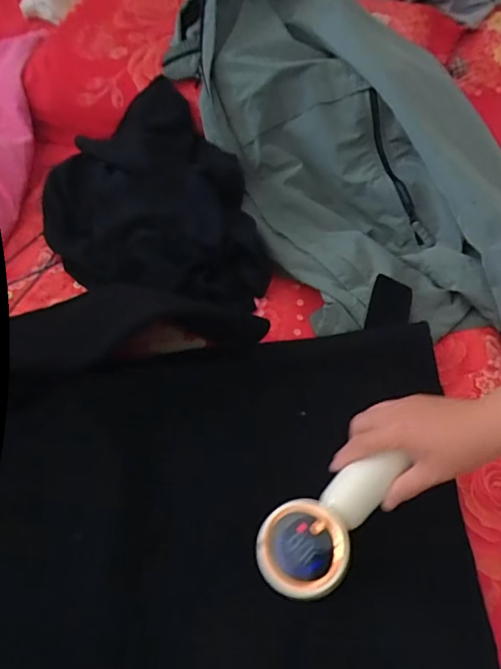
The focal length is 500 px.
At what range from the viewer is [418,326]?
54.5 centimetres

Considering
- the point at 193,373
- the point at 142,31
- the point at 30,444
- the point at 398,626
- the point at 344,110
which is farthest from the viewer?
the point at 142,31

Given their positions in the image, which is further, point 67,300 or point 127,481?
point 67,300

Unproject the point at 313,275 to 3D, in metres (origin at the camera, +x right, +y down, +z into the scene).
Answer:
(0.077, -0.072, 0.608)

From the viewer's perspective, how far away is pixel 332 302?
1.913ft

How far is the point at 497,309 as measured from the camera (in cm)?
58.3

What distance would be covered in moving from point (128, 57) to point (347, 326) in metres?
0.570

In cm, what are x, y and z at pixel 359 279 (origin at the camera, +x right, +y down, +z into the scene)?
(13.2, -6.7, 60.3)

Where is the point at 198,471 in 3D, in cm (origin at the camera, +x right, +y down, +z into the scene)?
(-5.1, 13.3, 48.7)

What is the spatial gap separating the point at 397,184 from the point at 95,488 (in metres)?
0.516

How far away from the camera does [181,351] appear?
1.861 ft

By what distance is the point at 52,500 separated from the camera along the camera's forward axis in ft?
1.475

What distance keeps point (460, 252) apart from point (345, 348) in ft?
0.667

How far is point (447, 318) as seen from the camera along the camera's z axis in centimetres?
59.1

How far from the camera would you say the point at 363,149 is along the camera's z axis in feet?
2.166

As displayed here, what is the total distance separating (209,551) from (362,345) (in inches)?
10.18

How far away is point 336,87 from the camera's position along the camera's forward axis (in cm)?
65.6

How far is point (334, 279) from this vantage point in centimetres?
59.9

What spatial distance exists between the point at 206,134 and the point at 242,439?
449mm

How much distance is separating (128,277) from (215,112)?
0.875 ft

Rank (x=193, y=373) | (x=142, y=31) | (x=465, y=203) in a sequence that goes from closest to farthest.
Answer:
1. (x=193, y=373)
2. (x=465, y=203)
3. (x=142, y=31)

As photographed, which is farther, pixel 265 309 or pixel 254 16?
pixel 254 16

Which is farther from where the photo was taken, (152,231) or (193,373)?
(152,231)
